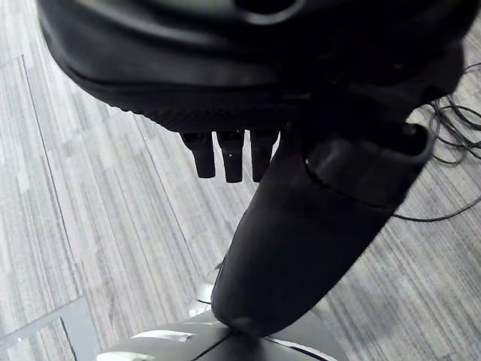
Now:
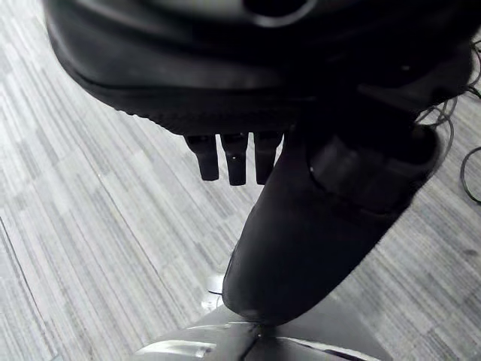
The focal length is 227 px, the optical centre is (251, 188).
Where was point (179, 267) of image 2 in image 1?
[207, 240]
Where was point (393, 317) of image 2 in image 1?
[411, 335]
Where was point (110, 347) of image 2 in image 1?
[132, 299]
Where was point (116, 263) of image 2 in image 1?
[148, 224]
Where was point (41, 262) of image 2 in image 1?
[81, 209]
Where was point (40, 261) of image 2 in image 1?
[79, 207]
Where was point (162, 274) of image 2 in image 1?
[190, 243]
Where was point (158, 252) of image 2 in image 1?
[189, 222]
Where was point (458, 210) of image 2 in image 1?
out of view
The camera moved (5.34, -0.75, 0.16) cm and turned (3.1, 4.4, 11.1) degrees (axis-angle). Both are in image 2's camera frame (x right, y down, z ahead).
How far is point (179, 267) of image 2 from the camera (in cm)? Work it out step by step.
Same point in image 1: (207, 240)
Lens distortion: small
With the camera's turn undone = (207, 240) rotated by (-3.1, -4.4, -11.1) degrees = (200, 264)
Parallax in x = 200 − 179 = 21 px
Pixels from centre = 200 − 251 = -51 px
Depth = (focal length × move right − pixels from centre × move ahead) / parallax = (227 × 5.34 − (-51) × 0.16) / 21 = (1212.18 − (-8.16)) / 21 = 1220.34 / 21 = 58.1 cm
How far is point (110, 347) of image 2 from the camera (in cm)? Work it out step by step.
Same point in image 1: (132, 299)
Lens distortion: small
With the camera's turn undone = (132, 299) rotated by (-3.1, -4.4, -11.1) degrees = (132, 344)
Parallax in x = 132 − 110 = 22 px
Pixels from centre = 132 − 251 = -119 px
Depth = (focal length × move right − pixels from centre × move ahead) / parallax = (227 × 5.34 − (-119) × 0.16) / 22 = (1212.18 − (-19.04)) / 22 = 1231.22 / 22 = 56.0 cm
